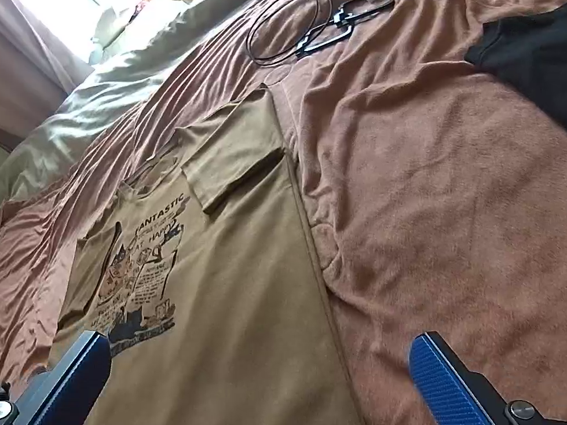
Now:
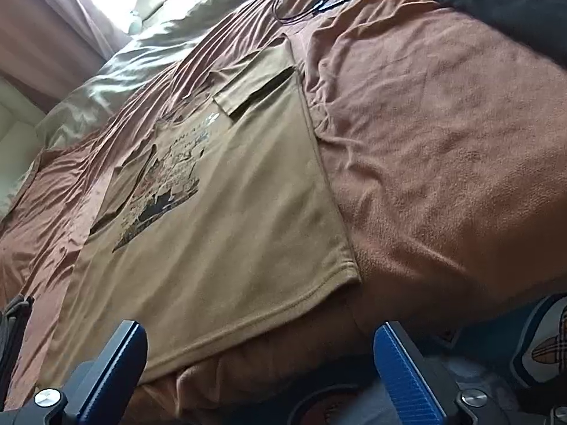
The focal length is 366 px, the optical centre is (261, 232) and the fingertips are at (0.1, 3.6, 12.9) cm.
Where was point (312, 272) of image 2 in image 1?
out of view
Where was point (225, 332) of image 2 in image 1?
out of view
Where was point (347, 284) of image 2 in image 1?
out of view
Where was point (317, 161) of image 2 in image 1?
[332, 337]
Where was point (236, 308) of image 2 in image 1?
out of view
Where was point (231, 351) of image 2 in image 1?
out of view
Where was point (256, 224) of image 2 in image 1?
[257, 418]
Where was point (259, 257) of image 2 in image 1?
out of view
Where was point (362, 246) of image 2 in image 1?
out of view
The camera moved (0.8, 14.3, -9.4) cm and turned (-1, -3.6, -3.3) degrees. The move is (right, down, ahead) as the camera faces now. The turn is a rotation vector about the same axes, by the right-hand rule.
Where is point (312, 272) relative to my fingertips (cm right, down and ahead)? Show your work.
In image 1: out of view, so can't triangulate
Estimated depth ≈ 27.9 cm
Right of the camera = (x − centre x) × depth ÷ focal length = (312 − 261) × 27.9 ÷ 366 = 3.9 cm
Down from the camera = (y − centre y) × depth ÷ focal length = (272 − 232) × 27.9 ÷ 366 = 3.0 cm
From the fingertips = (right, down, depth) − fingertips = (3.9, 3.0, 27.9) − (0.1, 3.6, 12.9) = (3.8, -0.6, 15.0) cm
Between the fingers? no
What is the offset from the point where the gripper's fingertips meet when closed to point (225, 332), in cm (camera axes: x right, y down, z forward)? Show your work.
In image 1: out of view, so can't triangulate
Estimated depth ≈ 30.0 cm
Right of the camera ≈ -3.1 cm
Down from the camera ≈ 8.5 cm
From the fingertips = (right, down, depth) − fingertips = (-3.1, 8.5, 30.0) − (0.1, 3.6, 12.9) = (-3.2, 4.9, 17.1) cm
Between the fingers? no
